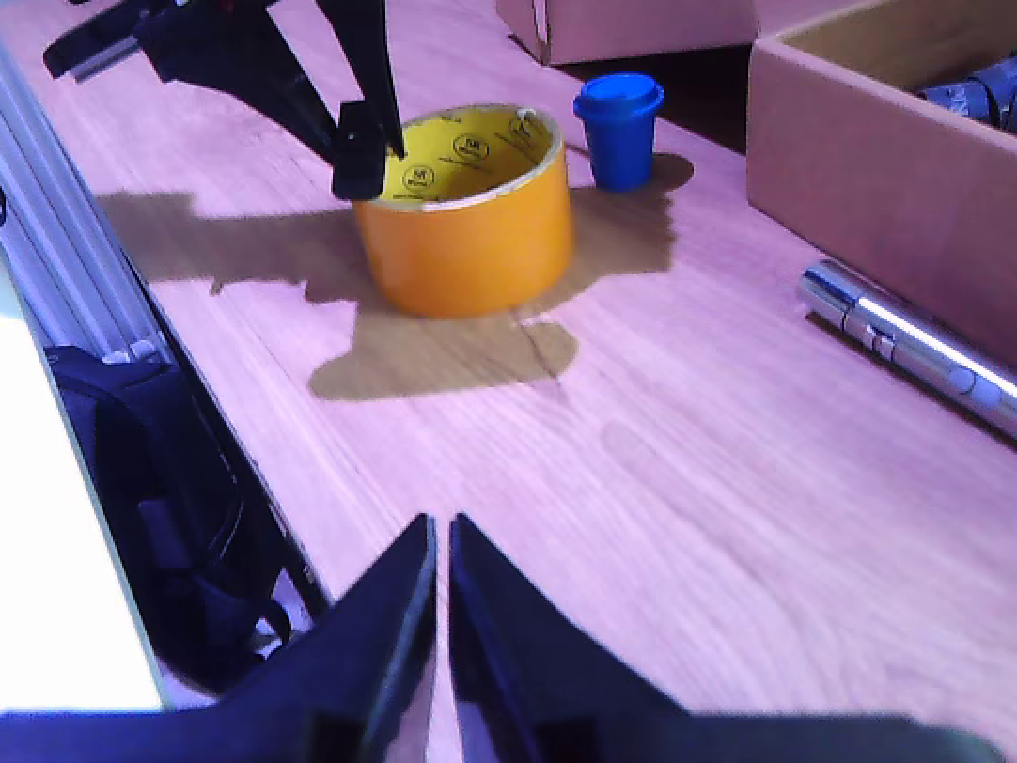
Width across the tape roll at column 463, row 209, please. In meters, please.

0.080 m

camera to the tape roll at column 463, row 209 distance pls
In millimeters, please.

298 mm

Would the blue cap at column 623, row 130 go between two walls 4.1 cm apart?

yes

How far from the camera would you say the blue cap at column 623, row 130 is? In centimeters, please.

35.6 cm

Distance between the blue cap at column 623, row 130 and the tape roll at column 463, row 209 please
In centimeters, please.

9.9 cm

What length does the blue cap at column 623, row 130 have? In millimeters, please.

49 mm

